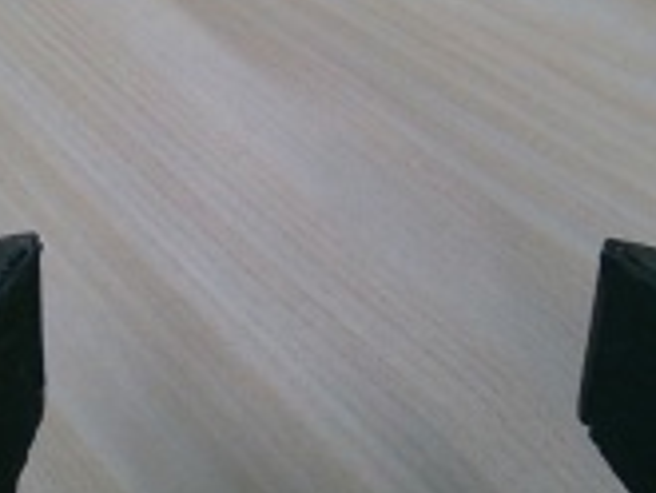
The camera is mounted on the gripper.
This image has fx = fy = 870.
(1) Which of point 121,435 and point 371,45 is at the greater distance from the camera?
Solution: Point 371,45.
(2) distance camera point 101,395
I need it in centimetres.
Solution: About 13.8 cm.
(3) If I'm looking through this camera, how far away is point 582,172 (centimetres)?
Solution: About 16.1 cm.
